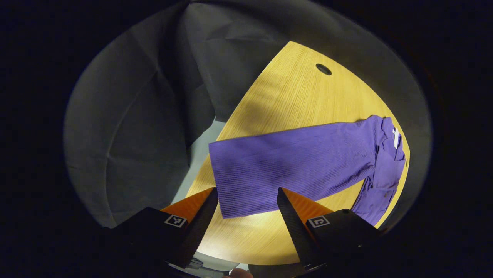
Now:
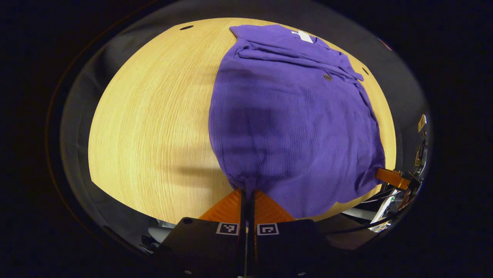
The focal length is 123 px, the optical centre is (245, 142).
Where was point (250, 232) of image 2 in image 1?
on the gripper
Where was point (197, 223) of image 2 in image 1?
on the gripper
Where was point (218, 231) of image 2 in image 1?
on the gripper
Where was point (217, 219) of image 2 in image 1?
on the gripper
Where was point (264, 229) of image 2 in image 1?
on the gripper
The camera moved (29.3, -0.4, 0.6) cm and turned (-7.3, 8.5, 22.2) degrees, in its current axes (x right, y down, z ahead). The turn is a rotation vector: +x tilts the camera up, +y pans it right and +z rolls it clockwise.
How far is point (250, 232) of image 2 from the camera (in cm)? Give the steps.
Match in image 1: it moves with the camera, so can't triangulate
Estimated depth ≈ 6.5 cm
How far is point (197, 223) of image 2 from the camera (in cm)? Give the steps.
Match in image 1: it moves with the camera, so can't triangulate
Estimated depth ≈ 6.4 cm
